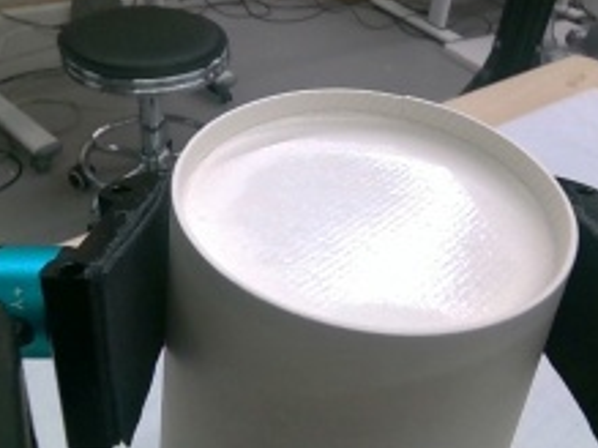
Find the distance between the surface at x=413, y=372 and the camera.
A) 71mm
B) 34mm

A)

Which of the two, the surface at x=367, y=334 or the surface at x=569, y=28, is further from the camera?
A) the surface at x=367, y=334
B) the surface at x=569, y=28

B)

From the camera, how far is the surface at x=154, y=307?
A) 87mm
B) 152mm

A)

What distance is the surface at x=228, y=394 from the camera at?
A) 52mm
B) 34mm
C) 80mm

C)

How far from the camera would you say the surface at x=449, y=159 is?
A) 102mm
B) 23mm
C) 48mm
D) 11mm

A)

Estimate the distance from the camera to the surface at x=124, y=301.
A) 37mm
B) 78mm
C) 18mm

B)

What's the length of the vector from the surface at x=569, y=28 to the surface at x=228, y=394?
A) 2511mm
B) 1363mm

A)

